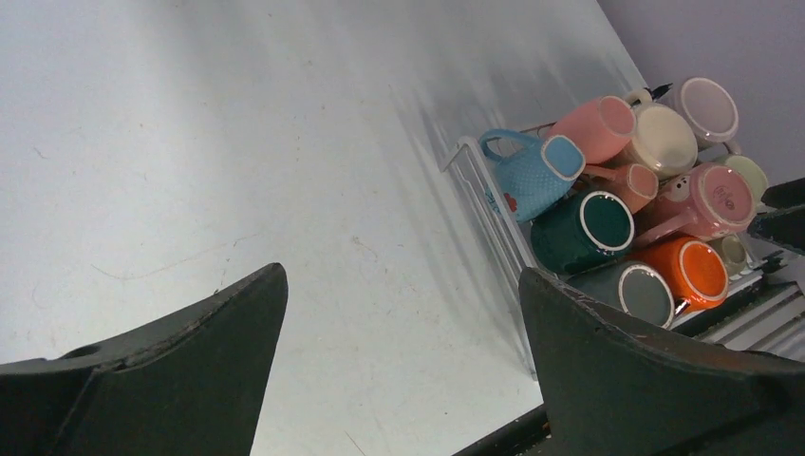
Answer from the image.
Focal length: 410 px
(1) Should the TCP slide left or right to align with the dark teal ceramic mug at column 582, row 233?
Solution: right
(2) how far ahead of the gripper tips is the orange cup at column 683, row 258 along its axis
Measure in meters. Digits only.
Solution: 0.181
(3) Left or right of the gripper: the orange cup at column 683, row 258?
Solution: right
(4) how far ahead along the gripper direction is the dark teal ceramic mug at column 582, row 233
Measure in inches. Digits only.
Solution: 7.5
